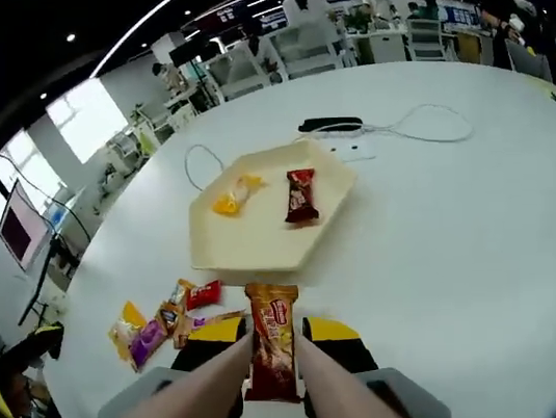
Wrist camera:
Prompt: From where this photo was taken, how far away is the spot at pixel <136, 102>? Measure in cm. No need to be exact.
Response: 433

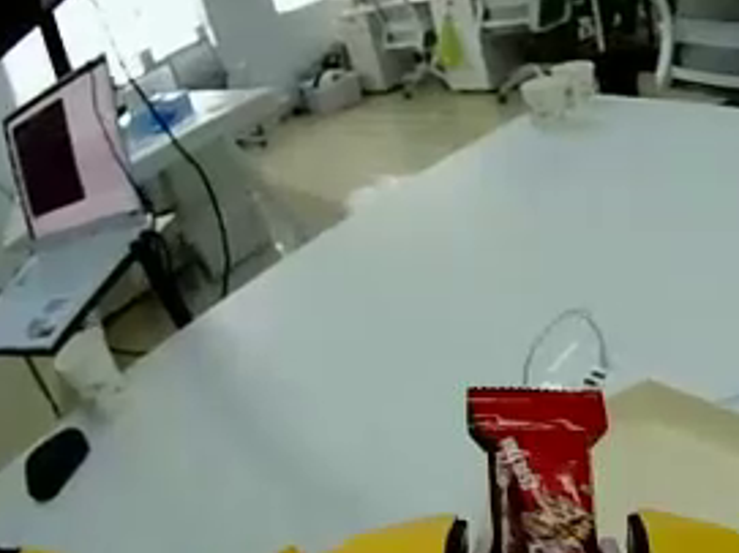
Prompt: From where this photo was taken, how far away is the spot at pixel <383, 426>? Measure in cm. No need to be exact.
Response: 47

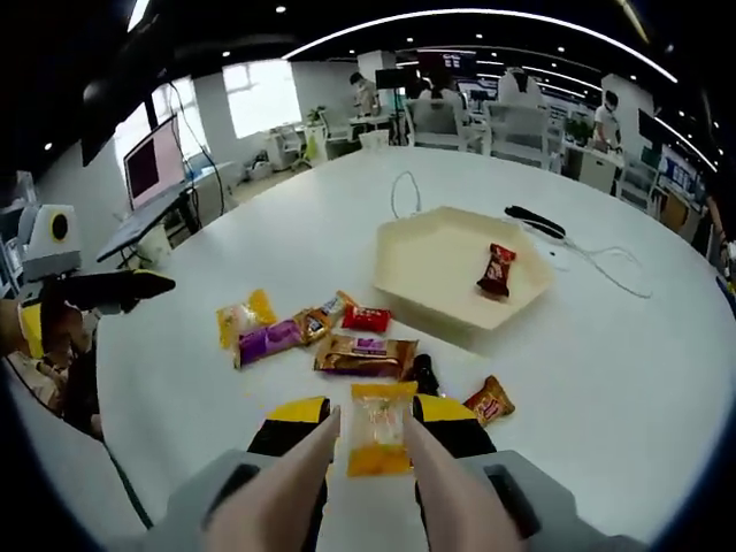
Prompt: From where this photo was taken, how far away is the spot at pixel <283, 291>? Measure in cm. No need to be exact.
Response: 28

